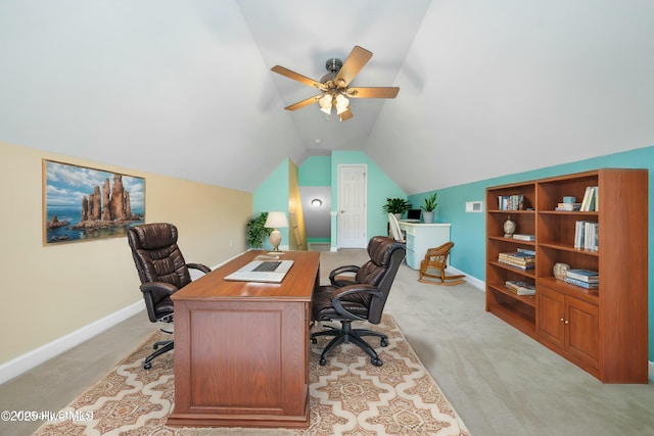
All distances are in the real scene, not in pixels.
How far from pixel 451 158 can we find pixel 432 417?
355 cm

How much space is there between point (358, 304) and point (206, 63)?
260 cm

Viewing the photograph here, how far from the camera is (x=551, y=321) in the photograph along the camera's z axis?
225cm

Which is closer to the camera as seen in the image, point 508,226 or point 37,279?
point 37,279

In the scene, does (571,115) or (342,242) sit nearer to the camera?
(571,115)

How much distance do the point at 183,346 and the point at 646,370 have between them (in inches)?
117

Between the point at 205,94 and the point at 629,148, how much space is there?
375 cm

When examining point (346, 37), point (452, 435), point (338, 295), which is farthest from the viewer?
point (346, 37)

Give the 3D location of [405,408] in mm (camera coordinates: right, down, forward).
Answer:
(464, 1135, 1575)

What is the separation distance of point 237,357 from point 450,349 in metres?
1.78

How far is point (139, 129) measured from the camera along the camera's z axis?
2539mm

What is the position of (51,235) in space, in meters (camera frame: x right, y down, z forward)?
(-2.20, 0.14, 2.12)

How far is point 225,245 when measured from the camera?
207 inches

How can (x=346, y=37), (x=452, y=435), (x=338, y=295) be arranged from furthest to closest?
(x=346, y=37) > (x=338, y=295) > (x=452, y=435)

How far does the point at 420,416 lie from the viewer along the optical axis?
1518 mm

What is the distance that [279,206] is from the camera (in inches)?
259

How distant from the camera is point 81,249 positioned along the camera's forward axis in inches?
93.8

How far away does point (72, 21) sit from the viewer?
1540 millimetres

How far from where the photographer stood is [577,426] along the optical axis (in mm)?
1452

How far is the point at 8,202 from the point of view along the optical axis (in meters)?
1.84

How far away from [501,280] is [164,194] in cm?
436

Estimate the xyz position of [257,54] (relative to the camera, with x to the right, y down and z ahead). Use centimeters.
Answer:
(-78, -181, 294)

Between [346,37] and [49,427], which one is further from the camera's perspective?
[346,37]
